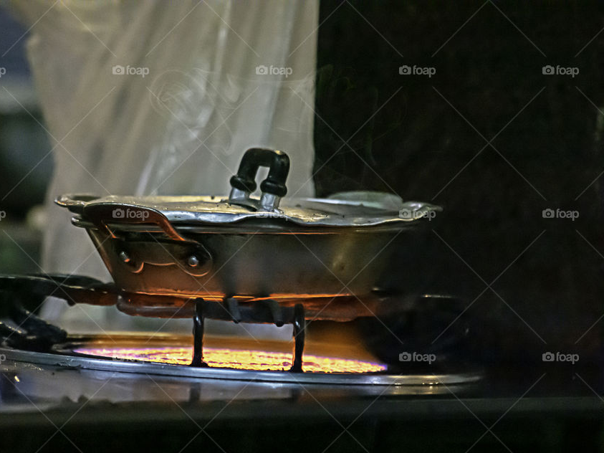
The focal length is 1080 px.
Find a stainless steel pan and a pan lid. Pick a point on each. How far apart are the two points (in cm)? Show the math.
Stainless steel pan: pixel (245, 237), depth ≈ 60.5 cm
Pan lid: pixel (253, 206), depth ≈ 64.2 cm
Offset in the image plane ≈ 1.9 cm
Depth offset = 64.2 - 60.5 = 3.7 cm
Distance = √(offset in the image plane² + depth offset²) = √(1.9² + 3.7²) = 4.2 cm
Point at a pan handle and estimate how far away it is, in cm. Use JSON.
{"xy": [149, 216], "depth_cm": 58.8}
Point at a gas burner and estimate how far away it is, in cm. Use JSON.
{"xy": [216, 358], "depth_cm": 66.8}
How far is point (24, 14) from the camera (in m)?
0.787
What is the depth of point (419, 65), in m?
0.723
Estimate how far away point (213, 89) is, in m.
0.778
